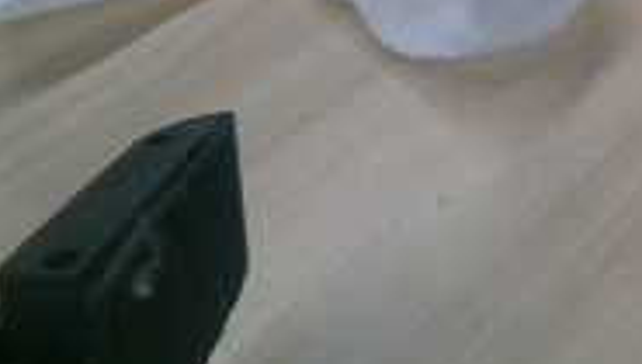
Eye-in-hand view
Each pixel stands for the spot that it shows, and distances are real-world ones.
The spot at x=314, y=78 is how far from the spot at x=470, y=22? Looks like 3.7 centimeters.
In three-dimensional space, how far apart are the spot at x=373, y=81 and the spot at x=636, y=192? I'd say 6.0 centimeters.
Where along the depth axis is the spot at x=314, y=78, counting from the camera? Maybe 16.0 centimeters.
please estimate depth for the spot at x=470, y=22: Looks like 16.4 centimeters.
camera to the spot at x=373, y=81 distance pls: 16.0 centimeters, roughly.
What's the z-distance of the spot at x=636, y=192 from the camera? Its depth is about 14.8 centimeters.
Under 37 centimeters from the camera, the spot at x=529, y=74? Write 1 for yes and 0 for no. 1
